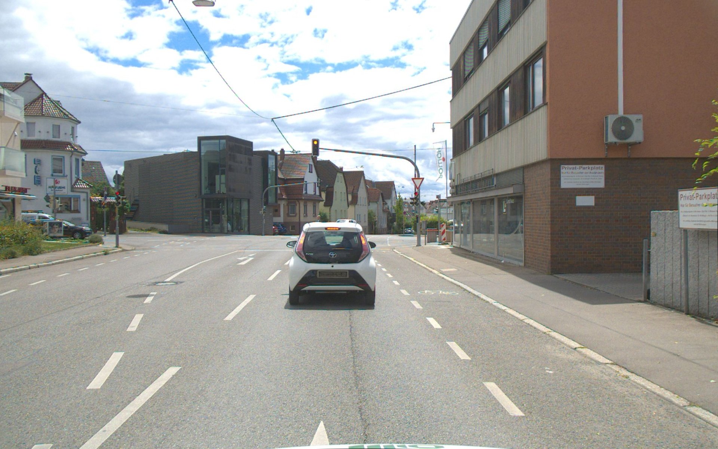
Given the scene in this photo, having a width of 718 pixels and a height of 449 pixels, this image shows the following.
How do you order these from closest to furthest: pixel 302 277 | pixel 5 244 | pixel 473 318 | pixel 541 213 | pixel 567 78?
pixel 473 318
pixel 302 277
pixel 567 78
pixel 541 213
pixel 5 244

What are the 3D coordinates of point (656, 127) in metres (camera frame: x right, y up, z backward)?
(7.86, 2.41, -16.26)

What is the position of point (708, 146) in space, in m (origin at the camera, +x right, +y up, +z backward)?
(4.25, 0.88, -7.47)

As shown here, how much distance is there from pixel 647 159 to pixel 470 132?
42.0ft

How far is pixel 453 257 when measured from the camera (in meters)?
24.7

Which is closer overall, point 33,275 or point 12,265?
point 33,275

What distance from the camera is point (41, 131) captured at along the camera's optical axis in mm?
54460

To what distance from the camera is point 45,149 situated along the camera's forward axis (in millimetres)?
53844

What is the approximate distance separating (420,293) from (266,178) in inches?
2404

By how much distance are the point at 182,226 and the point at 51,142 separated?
14.8m

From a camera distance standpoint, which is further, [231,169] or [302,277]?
[231,169]

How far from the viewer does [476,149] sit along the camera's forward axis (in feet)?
85.3

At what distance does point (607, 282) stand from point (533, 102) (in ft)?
20.0

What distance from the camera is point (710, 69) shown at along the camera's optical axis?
16240 mm

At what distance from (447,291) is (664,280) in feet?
15.2

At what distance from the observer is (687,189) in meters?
9.55

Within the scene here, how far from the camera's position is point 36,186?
54.1 meters

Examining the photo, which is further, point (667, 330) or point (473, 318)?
point (473, 318)

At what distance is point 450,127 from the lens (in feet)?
107

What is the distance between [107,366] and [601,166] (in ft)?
45.5

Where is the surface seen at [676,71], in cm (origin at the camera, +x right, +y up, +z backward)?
(836, 382, -1622)

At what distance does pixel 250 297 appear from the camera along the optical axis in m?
12.1

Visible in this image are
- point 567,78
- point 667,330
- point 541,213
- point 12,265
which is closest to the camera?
point 667,330
